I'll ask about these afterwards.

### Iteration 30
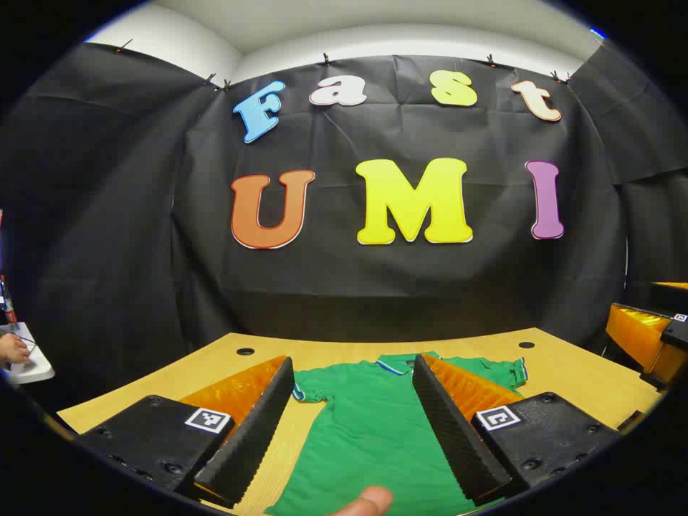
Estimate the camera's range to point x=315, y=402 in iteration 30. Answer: 15.0 inches.
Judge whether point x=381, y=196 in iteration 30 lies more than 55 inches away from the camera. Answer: No.

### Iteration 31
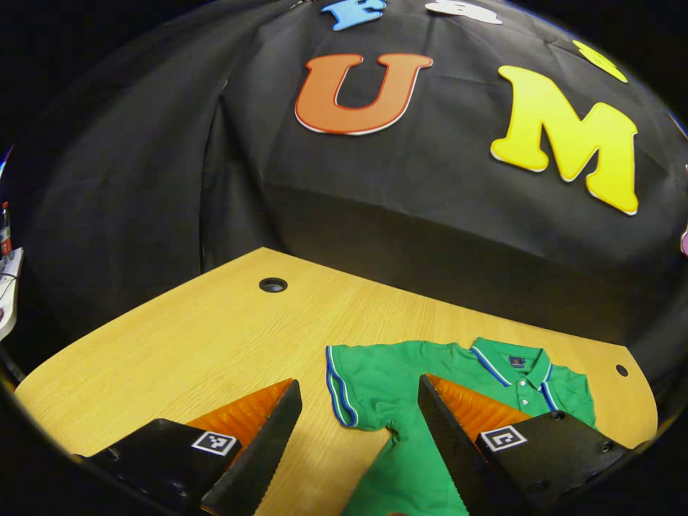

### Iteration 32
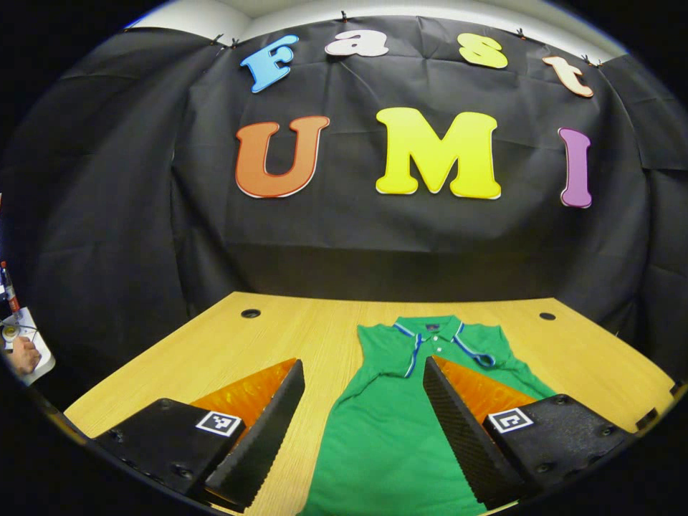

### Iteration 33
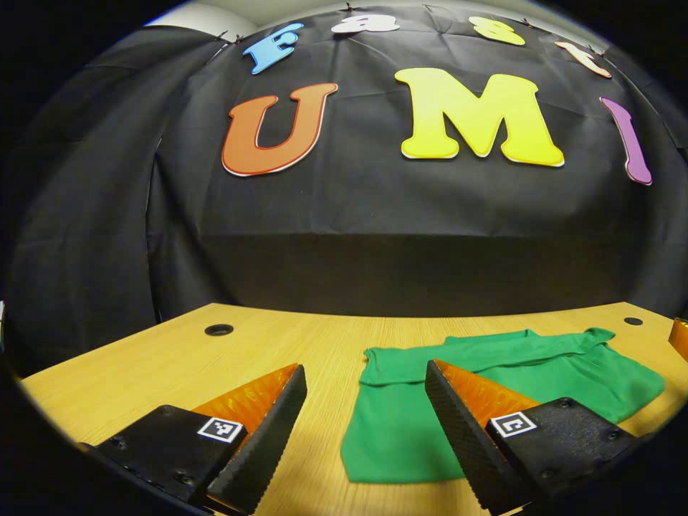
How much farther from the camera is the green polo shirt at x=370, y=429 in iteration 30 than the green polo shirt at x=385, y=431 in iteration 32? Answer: 2.3 inches.
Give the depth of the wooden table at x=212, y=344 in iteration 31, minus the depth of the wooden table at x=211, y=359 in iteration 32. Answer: -4.1 inches.
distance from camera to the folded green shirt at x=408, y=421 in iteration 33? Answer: 6.2 inches.
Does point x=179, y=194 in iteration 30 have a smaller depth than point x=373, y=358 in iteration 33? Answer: No.
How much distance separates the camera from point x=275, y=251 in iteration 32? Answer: 26.5 inches.
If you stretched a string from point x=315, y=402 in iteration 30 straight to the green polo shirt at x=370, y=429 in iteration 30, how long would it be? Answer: 5.5 inches.
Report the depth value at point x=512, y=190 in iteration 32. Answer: 18.9 inches.
